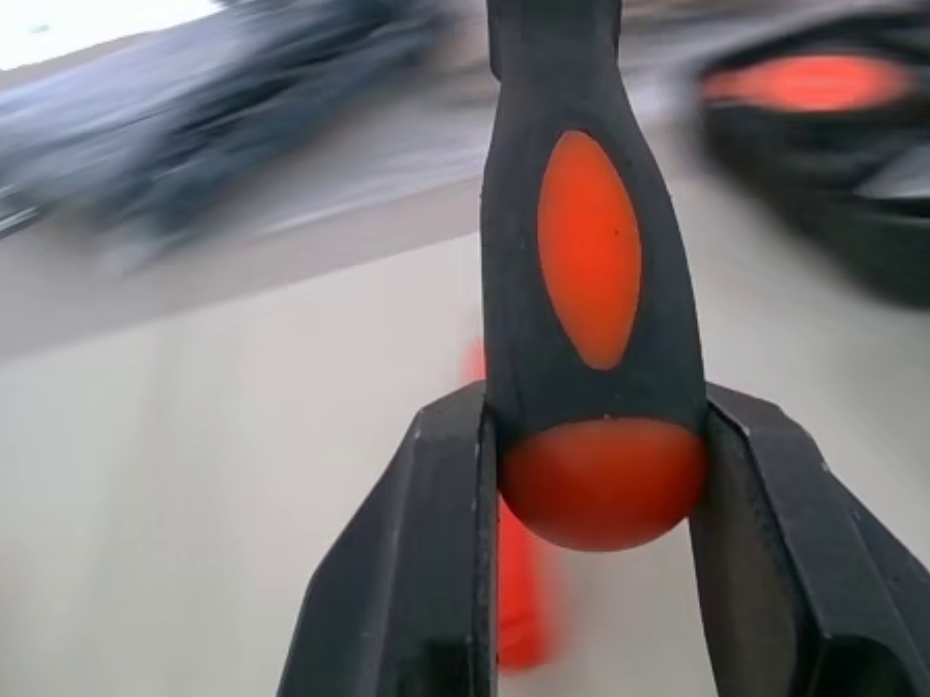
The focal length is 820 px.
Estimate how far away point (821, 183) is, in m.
0.234
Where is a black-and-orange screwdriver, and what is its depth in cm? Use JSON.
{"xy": [592, 345], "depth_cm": 8.2}
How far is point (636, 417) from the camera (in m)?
0.079
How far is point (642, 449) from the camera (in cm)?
7.9
